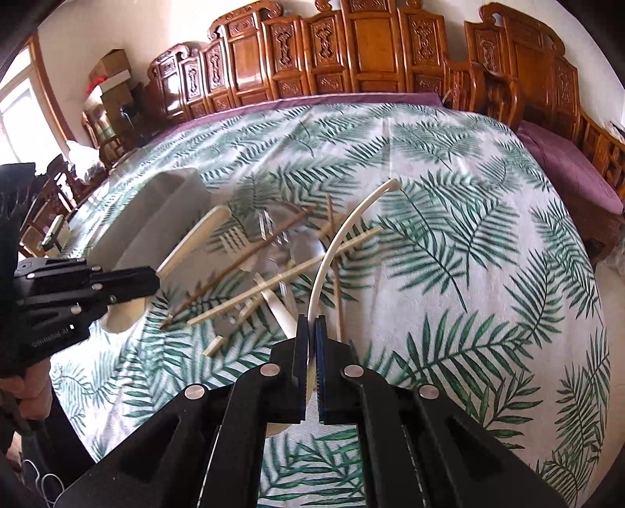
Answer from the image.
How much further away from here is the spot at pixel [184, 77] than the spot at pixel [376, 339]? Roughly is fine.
About 37 inches
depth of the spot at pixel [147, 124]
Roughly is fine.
About 53 inches
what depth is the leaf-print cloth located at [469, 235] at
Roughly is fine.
About 8 inches
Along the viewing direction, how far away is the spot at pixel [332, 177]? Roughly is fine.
About 12 inches
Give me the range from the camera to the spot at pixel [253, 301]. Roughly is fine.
About 8 inches
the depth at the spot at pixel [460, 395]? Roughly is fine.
About 5 inches
